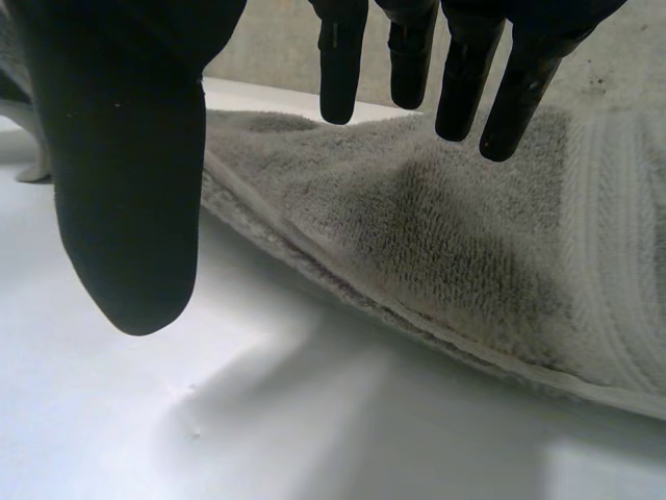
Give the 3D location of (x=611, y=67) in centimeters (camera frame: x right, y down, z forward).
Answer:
(36.1, -23.0, 52.0)

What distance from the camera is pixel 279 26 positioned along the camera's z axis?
0.76 meters

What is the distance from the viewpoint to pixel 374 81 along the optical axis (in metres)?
0.70

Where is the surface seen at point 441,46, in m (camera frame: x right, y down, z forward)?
(0.171, -0.304, 0.620)

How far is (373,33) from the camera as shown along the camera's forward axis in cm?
66.9

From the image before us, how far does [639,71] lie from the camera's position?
507 mm

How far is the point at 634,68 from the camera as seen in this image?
50.8 cm

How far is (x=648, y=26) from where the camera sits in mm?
488

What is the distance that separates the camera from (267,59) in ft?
2.62

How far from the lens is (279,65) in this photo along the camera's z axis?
0.79m

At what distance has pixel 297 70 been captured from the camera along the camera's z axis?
773mm
